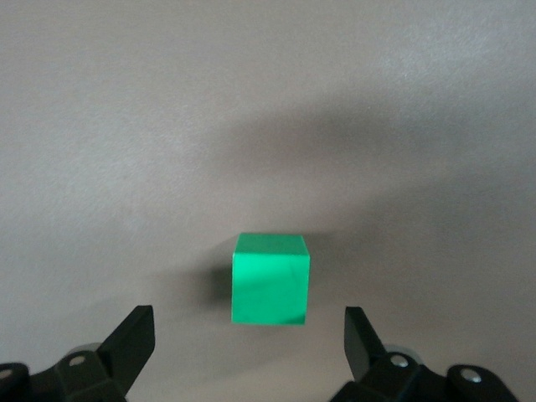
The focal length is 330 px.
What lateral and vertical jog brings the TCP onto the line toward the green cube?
1.1 centimetres to the right and 3.9 centimetres up, then it's aligned.
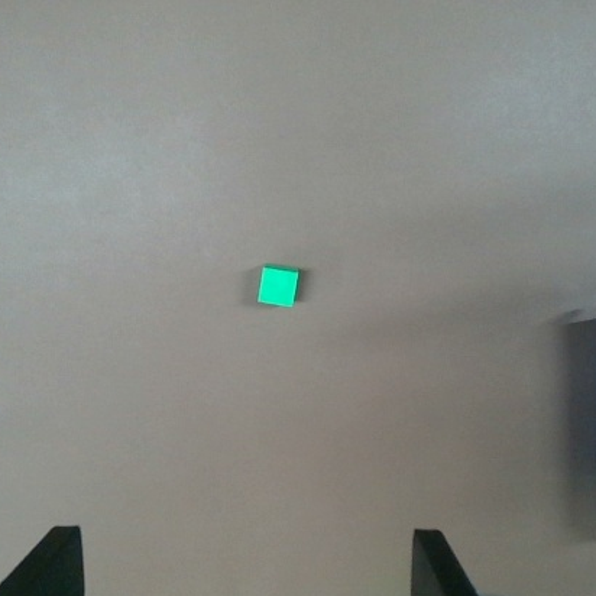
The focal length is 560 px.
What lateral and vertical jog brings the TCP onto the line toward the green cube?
0.3 centimetres to the right and 9.9 centimetres up, then it's aligned.
